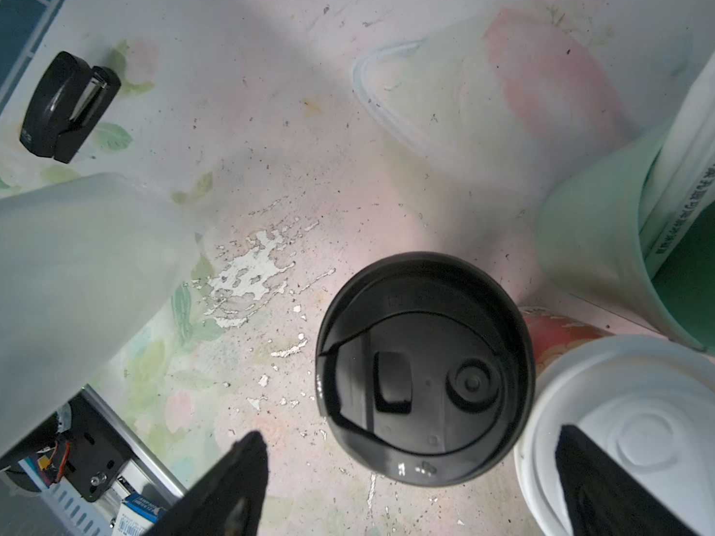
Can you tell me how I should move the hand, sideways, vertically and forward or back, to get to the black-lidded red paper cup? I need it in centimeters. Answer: 1 centimeter to the right, 0 centimeters up, 3 centimeters forward.
